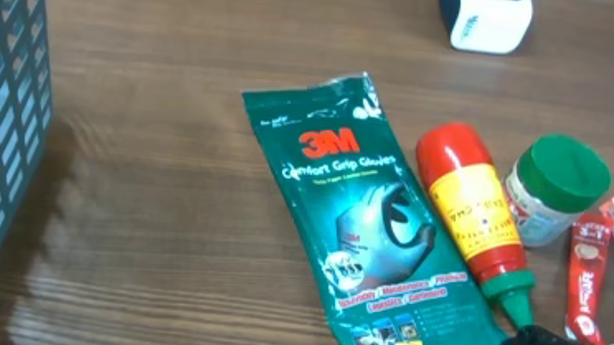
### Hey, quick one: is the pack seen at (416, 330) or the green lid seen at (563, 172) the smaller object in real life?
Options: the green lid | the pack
the green lid

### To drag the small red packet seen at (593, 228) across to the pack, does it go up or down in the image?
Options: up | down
down

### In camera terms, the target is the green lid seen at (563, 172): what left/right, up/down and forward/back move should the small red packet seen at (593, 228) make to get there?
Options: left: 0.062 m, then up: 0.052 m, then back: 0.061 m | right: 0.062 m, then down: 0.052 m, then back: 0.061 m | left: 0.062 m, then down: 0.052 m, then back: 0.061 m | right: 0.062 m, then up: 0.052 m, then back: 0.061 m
left: 0.062 m, then up: 0.052 m, then back: 0.061 m

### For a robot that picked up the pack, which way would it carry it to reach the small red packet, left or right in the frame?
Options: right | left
right

